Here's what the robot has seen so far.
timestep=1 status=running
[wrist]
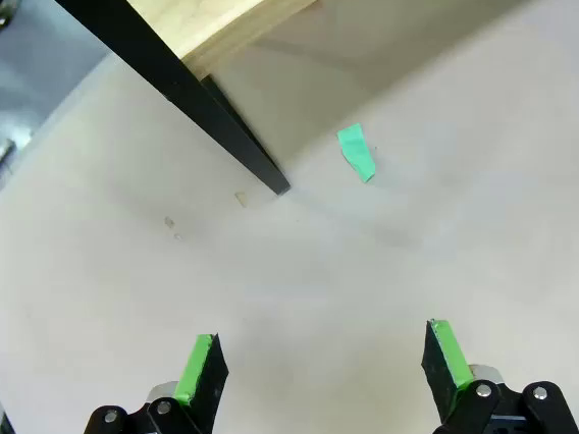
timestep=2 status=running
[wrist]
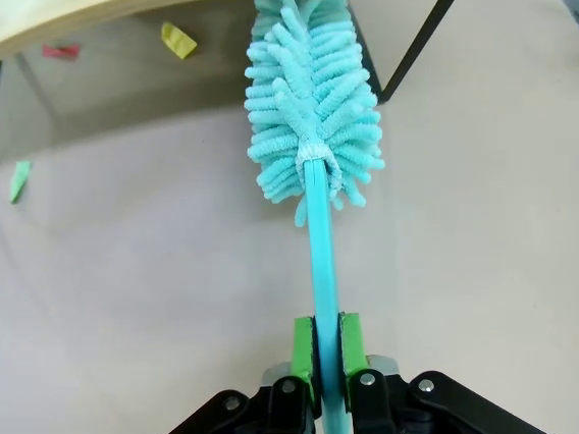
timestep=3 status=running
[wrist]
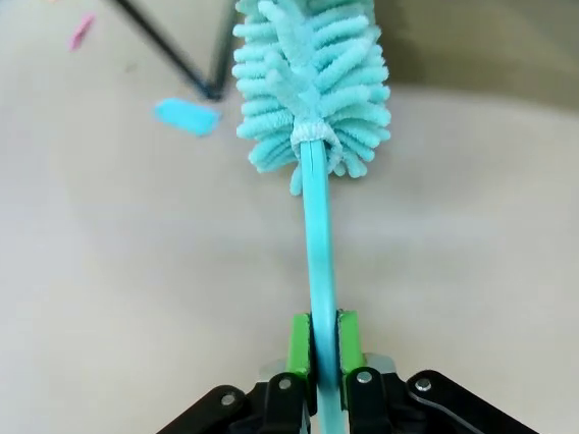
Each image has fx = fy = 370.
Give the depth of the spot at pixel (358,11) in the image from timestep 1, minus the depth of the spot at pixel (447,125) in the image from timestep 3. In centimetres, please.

4.5cm

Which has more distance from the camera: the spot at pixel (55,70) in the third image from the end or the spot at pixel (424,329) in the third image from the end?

the spot at pixel (55,70) in the third image from the end

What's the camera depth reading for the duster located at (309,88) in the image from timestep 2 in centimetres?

around 16.3cm

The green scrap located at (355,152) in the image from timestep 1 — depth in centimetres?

around 24.6cm

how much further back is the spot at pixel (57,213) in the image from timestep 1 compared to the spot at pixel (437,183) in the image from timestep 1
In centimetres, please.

around 6.4cm

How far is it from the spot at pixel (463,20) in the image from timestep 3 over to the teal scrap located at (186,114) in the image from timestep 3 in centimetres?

around 21.6cm

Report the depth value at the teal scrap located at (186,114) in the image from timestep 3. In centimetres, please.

around 25.2cm

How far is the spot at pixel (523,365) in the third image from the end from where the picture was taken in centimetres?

around 20.0cm

